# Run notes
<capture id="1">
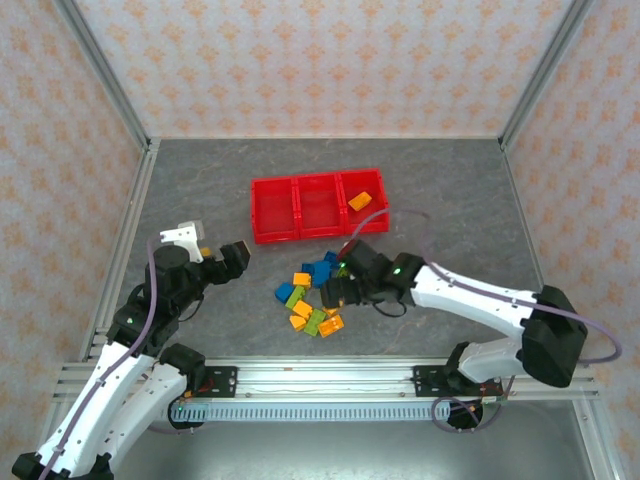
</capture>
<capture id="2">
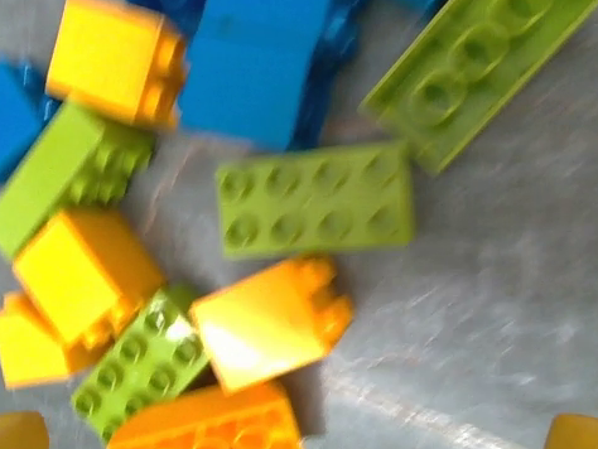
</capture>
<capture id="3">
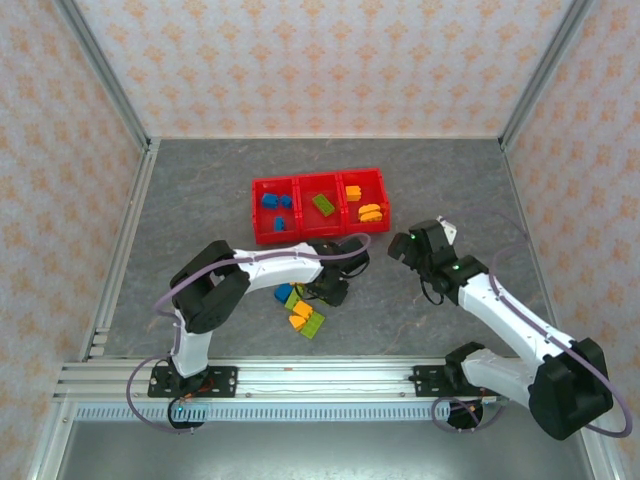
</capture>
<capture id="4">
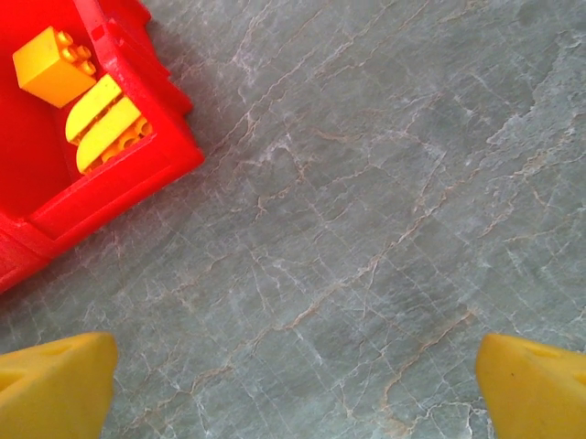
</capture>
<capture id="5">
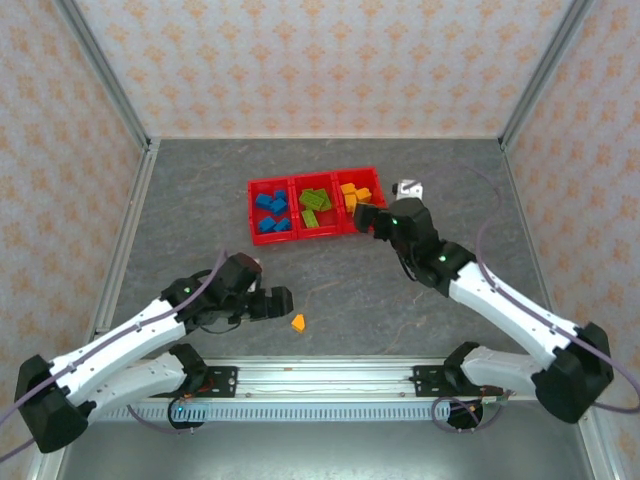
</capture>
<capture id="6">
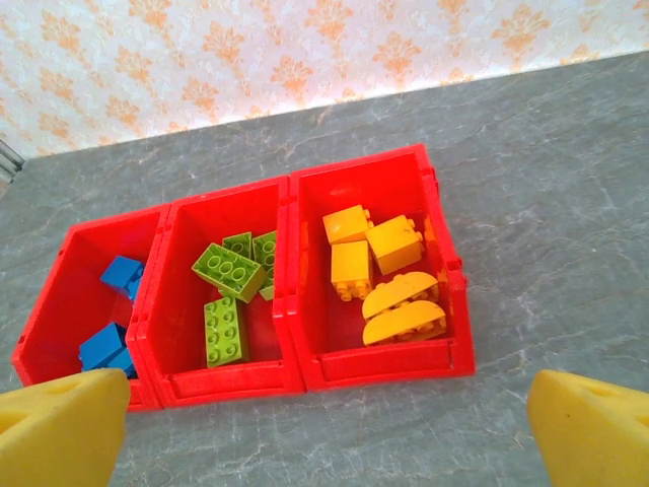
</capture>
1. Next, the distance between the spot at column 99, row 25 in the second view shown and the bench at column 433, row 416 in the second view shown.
About 7 in, straight-line.
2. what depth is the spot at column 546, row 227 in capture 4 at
That's 7 in.
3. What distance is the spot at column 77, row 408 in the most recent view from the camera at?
I'd estimate 3 in.
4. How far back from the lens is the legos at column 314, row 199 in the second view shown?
Somewhere near 6 in.
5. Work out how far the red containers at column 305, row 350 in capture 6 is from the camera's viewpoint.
It's 11 in away.
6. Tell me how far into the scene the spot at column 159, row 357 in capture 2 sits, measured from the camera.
Roughly 7 in from the viewpoint.
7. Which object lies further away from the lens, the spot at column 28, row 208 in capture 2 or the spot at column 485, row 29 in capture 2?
The spot at column 28, row 208 in capture 2 lies farther out.
